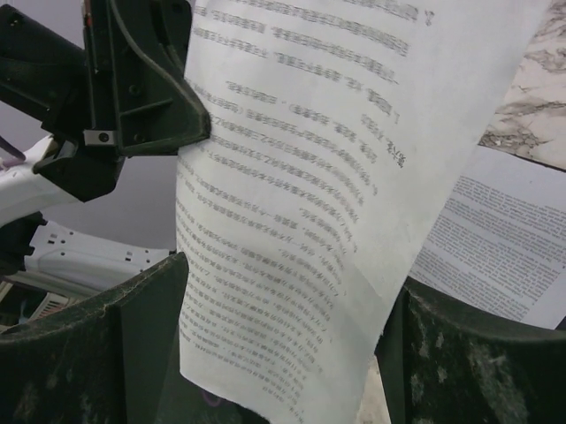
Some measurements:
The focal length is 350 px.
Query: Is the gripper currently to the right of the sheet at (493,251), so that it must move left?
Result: Nope.
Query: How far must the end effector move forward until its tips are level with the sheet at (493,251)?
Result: Around 14.1 cm forward.
